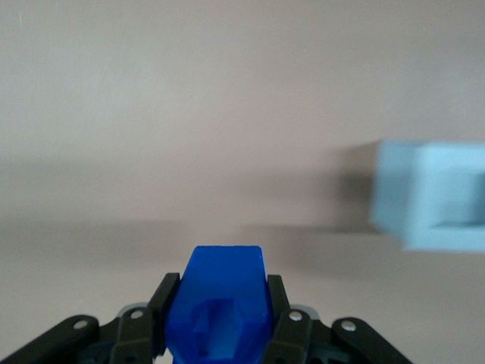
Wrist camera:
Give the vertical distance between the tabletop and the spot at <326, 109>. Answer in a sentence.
Measured up from the tabletop, the spot at <326, 109> is at 0.000 metres.
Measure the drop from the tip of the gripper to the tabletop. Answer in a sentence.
The tool tip's height over the tabletop is 0.176 metres.
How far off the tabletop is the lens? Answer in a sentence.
The camera is 0.320 metres above the tabletop.
